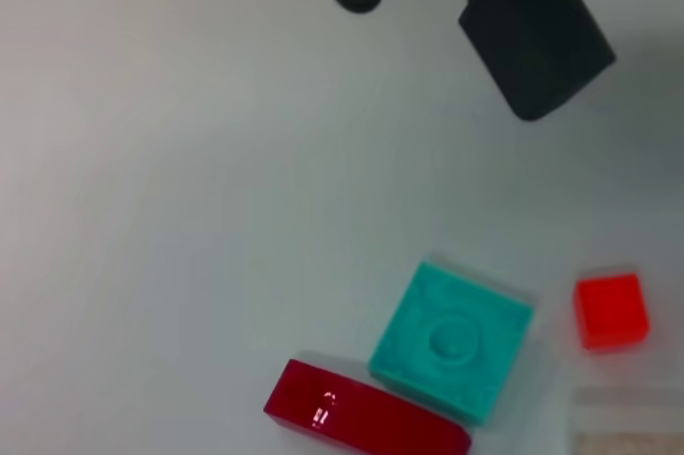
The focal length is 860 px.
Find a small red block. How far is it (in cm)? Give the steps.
Location: (314, 401)
Endpoints: (357, 450), (382, 391)
Apparent span = √((382 − 357)² + (450 − 391)²) = 64 px
True span ≈ 1.5 cm
Depth = focal length × true span ÷ apparent span = 860 × 1.5 ÷ 64 = 20.2 cm
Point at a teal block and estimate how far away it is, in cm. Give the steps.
Location: (452, 336)
Endpoints: (423, 401), (478, 284)
Apparent span = √((478 − 423)² + (401 − 284)²) = 129 px
True span ≈ 3.3 cm
Depth = focal length × true span ÷ apparent span = 860 × 3.3 ÷ 129 = 22.0 cm
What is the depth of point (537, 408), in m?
0.217
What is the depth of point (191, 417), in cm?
21.8
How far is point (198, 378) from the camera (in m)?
0.222
